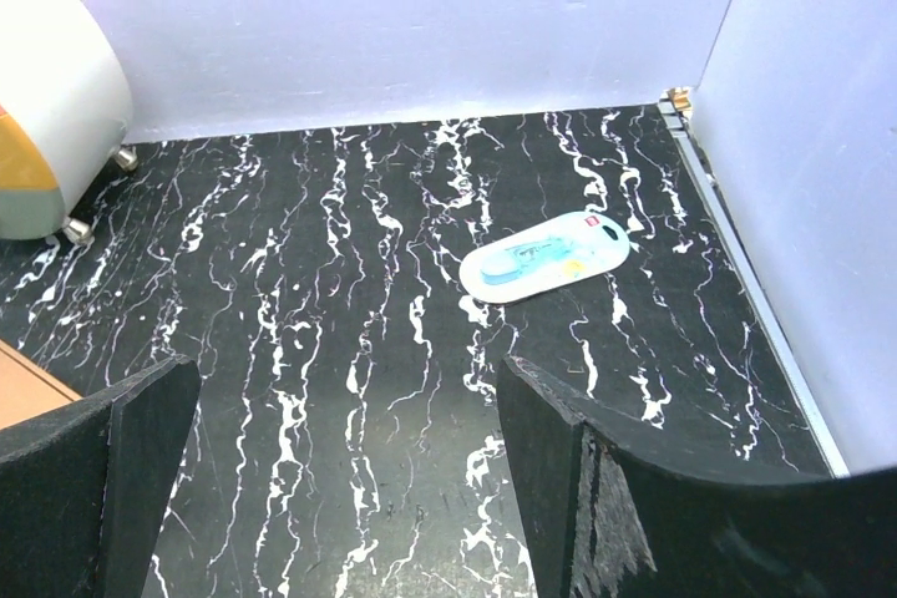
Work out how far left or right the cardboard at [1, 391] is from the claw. That's 283mm to the left.
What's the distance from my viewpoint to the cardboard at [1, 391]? Roughly 423mm from the viewpoint.
